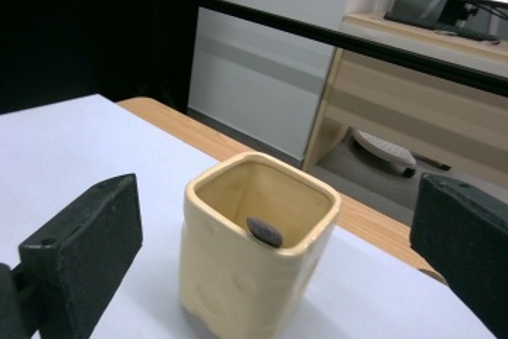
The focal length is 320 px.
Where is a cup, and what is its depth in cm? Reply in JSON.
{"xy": [254, 284], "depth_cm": 17.2}
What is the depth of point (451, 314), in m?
0.28
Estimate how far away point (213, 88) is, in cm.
174.4
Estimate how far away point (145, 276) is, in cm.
25.9
